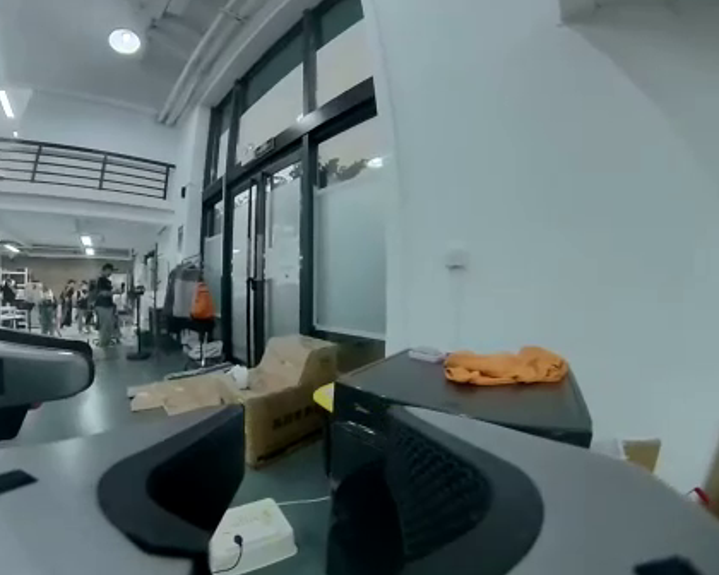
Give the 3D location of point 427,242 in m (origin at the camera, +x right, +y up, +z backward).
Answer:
(0.360, 0.237, -1.367)

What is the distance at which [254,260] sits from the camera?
2.797m

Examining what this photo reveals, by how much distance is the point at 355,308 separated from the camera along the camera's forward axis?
2.044 m

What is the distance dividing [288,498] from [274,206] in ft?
8.636

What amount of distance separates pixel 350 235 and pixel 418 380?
1.551m

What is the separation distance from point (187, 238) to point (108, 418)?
2.982 m

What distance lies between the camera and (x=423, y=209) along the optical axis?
137.4 centimetres

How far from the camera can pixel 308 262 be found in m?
2.301

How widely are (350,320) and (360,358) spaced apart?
0.312 meters

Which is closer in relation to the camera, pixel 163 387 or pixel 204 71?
pixel 163 387

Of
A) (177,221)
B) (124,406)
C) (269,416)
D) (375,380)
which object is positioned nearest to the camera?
(375,380)

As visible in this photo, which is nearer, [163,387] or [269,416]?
[269,416]

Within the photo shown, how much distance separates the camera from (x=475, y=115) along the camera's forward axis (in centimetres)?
117.5

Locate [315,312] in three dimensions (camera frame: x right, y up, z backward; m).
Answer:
(-0.390, -0.227, -2.309)

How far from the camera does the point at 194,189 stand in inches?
140.84

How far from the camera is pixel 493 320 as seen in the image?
1171 millimetres

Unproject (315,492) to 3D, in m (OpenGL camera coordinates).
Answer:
(-0.178, -1.035, -1.102)

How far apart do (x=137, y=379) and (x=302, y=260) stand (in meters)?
2.398

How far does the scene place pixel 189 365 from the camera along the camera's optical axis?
2872 mm

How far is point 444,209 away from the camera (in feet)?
4.291

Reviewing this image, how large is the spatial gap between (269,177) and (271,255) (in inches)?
37.92

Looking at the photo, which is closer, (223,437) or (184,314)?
(223,437)

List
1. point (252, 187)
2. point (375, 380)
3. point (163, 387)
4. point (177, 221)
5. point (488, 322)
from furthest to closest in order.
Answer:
1. point (177, 221)
2. point (252, 187)
3. point (163, 387)
4. point (488, 322)
5. point (375, 380)
